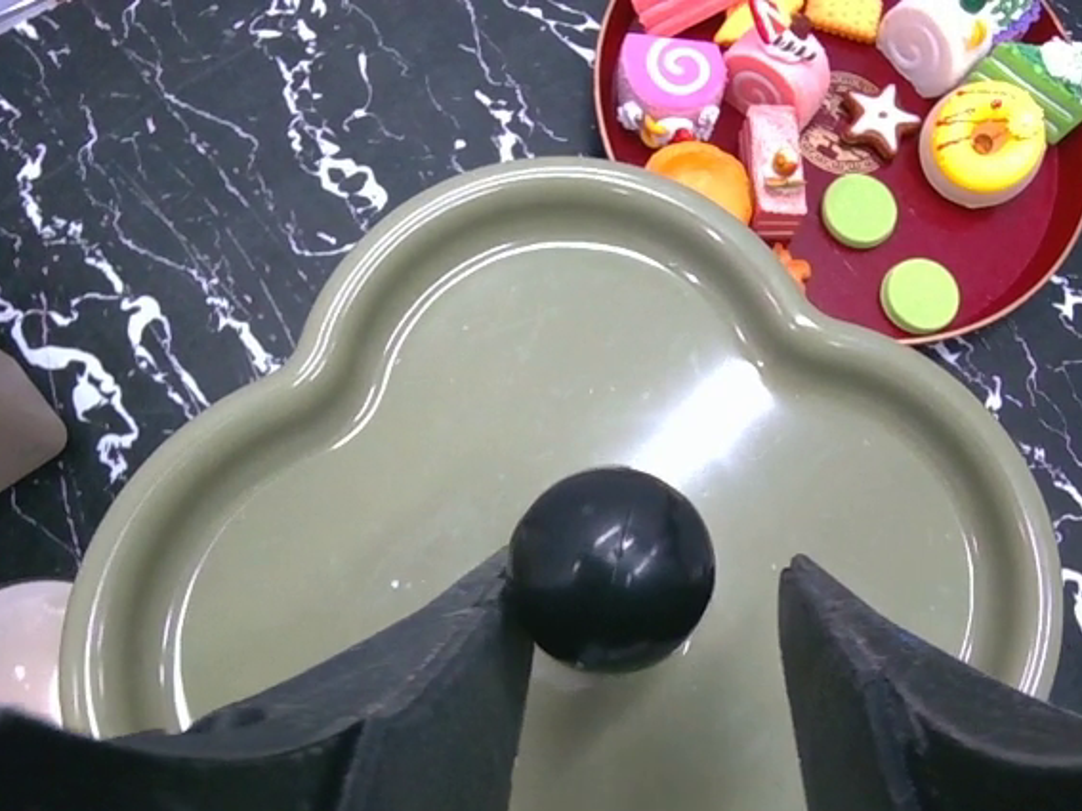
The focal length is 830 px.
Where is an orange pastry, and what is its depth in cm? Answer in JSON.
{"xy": [718, 170], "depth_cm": 45.0}
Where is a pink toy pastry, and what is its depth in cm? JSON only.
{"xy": [768, 144], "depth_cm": 44.2}
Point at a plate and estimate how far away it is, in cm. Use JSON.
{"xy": [487, 373], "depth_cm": 18.6}
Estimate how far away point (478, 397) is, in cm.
18.4
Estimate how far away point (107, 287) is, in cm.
41.9
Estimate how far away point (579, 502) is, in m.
0.116
